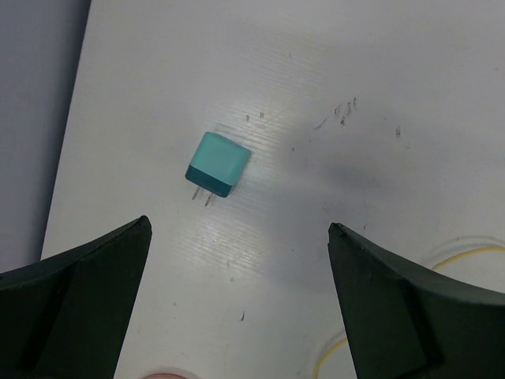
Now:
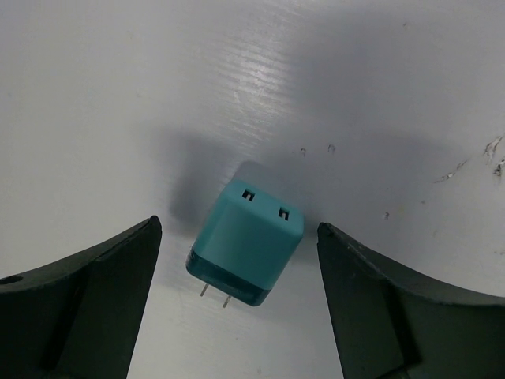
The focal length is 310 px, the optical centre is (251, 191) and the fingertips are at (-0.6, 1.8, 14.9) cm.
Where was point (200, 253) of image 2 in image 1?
[193, 165]
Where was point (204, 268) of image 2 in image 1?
[196, 173]
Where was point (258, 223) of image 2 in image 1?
[223, 147]
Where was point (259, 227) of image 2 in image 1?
[225, 149]
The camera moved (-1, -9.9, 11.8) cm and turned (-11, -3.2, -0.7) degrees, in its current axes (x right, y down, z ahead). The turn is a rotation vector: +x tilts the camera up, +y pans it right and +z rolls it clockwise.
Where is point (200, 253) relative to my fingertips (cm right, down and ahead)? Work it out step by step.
Match in image 1: (193, 165)
Lens distortion: small
Without the rotation = (193, 165) rotated by (11, 3.2, 0.7) degrees = (210, 103)
Shift in y = 103 - 253 = -150 px
Pixels from centre = 103 - 191 = -88 px
Depth = (focal length · move down - pixels from centre · move ahead) / shift = (310 · (-9.9) - (-88) · 11.8) / (-150) = (-3069 - (-1038.4)) / (-150) = -2030.6 / (-150) = 13.5 cm
Right of the camera = (x - centre x) · depth / focal length = (200 - 251) · 13.5 / 310 = -2.2 cm
Down from the camera = (y - centre y) · depth / focal length = (253 - 191) · 13.5 / 310 = 2.7 cm
Offset = (right, down, depth) - fingertips = (-2.2, 2.7, 13.5) - (-0.6, 1.8, 14.9) = (-1.6, 0.9, -1.4) cm
Would closing now pinch that exact spot? yes
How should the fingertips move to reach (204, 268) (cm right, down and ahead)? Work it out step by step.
Match in image 1: (196, 173)
Lens distortion: small
Without the rotation = (196, 173) rotated by (11, 3.2, 0.7) degrees = (213, 112)
Shift in y = 112 - 268 = -156 px
Pixels from centre = 112 - 191 = -79 px
Depth = (focal length · move down - pixels from centre · move ahead) / shift = (310 · (-9.9) - (-79) · 11.8) / (-156) = (-3069 - (-932.2)) / (-156) = -2136.8 / (-156) = 13.7 cm
Right of the camera = (x - centre x) · depth / focal length = (204 - 251) · 13.7 / 310 = -2.1 cm
Down from the camera = (y - centre y) · depth / focal length = (268 - 191) · 13.7 / 310 = 3.4 cm
Offset = (right, down, depth) - fingertips = (-2.1, 3.4, 13.7) - (-0.6, 1.8, 14.9) = (-1.5, 1.6, -1.2) cm
Would closing now pinch that exact spot? yes
